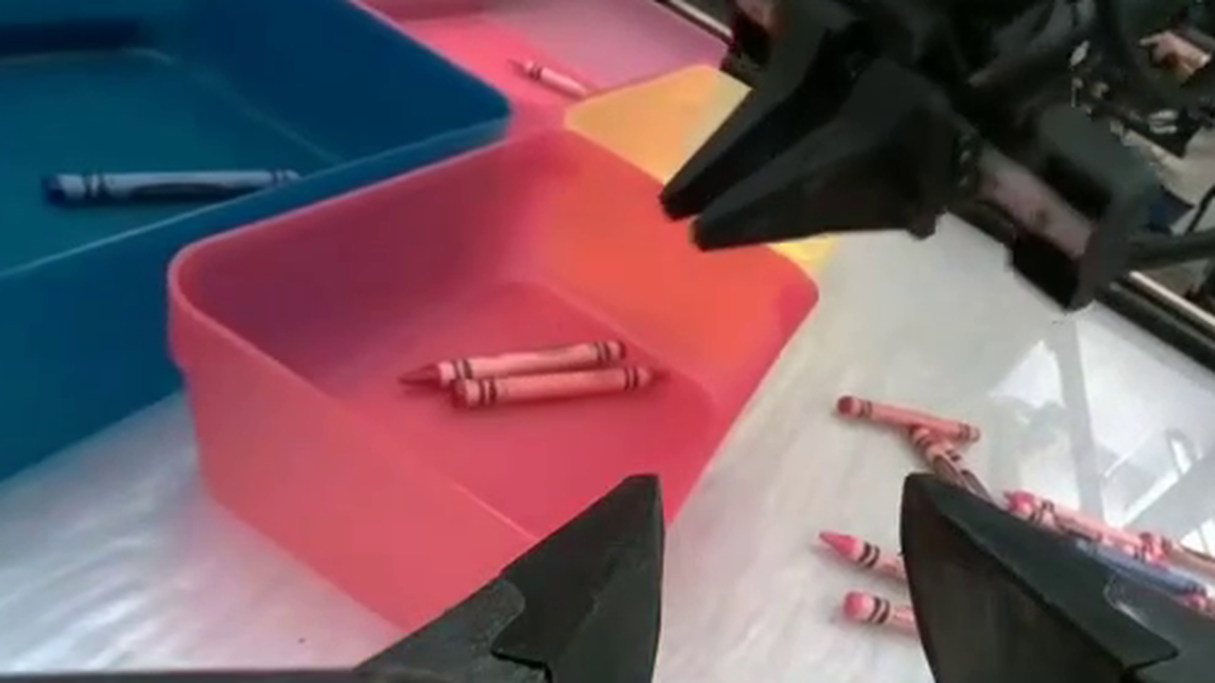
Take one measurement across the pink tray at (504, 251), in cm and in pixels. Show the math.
Actual span ≈ 21.1 cm
Opposite edges: (202, 468), (800, 273)
Span in pixels = sqrt((800 - 202)^2 + (468 - 273)^2) = 629 px
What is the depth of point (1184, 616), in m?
0.07
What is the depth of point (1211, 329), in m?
0.75
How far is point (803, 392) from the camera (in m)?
0.39
